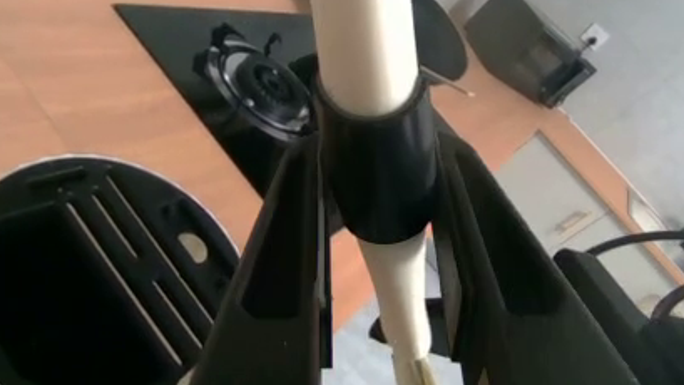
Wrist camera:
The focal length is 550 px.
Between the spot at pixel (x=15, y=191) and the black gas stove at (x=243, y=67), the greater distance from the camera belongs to the black gas stove at (x=243, y=67).
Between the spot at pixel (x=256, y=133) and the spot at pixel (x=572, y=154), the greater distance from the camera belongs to the spot at pixel (x=572, y=154).
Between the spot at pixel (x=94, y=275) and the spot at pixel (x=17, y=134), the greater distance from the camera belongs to the spot at pixel (x=17, y=134).
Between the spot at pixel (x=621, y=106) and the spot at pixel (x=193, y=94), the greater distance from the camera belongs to the spot at pixel (x=621, y=106).
